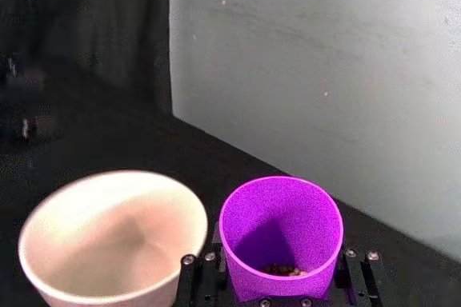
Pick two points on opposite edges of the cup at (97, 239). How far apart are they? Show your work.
Physical size ~ 12.9 cm
Edge pixels: (19, 239), (205, 239)
Size in pixels = 205 - 19 = 186 px
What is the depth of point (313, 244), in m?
0.159
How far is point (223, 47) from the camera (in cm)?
84.0
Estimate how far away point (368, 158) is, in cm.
71.2
